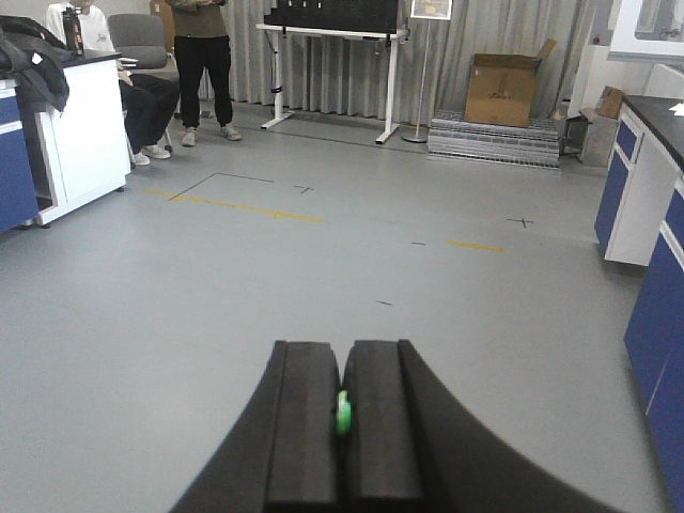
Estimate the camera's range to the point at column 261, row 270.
around 2.34 metres
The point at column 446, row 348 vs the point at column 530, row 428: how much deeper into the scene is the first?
around 0.32 metres
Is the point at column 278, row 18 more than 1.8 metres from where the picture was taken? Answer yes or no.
yes
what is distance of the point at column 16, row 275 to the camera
around 2.23 metres
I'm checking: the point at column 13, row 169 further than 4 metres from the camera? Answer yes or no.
no
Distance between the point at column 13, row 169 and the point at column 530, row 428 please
around 2.35 metres
